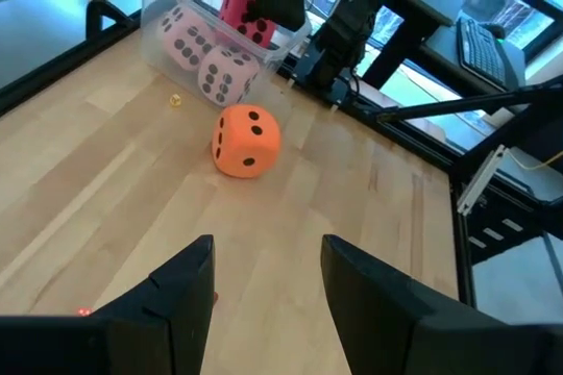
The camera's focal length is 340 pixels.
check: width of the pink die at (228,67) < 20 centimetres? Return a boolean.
true
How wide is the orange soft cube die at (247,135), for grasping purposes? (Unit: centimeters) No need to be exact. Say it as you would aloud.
ten centimetres
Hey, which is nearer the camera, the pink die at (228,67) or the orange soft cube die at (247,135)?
the orange soft cube die
